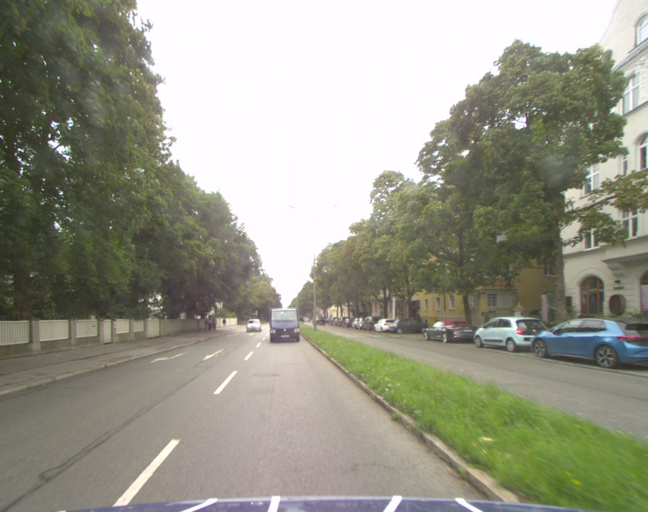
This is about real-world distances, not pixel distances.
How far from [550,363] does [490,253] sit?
1159 cm

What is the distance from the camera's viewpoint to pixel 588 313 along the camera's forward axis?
25411mm

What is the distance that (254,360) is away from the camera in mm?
13566

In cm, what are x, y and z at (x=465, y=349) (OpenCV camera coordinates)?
(716, 487, 1920)

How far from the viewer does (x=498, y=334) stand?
1738cm

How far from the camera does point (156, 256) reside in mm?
25722

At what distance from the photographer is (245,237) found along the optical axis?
1456 inches

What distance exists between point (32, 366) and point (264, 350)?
30.8 feet

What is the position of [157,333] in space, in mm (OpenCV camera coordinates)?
(-13836, 6258, 27458)

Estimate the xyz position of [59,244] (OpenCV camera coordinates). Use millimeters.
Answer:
(-7309, -373, 9168)

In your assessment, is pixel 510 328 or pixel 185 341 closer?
pixel 510 328

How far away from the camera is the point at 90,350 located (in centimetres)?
1592

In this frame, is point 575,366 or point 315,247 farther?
point 315,247

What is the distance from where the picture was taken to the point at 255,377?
943 centimetres

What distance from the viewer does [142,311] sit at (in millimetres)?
24507

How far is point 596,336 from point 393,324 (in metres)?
21.9

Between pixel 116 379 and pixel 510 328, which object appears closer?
pixel 116 379

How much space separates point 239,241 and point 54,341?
22826mm

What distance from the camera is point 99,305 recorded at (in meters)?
22.2

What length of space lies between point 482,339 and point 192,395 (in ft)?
50.8

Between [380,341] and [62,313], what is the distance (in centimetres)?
1781

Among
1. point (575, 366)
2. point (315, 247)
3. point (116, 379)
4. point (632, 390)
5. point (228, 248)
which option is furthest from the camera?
point (228, 248)

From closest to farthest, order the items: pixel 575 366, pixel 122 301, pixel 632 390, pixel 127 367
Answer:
pixel 632 390, pixel 127 367, pixel 575 366, pixel 122 301
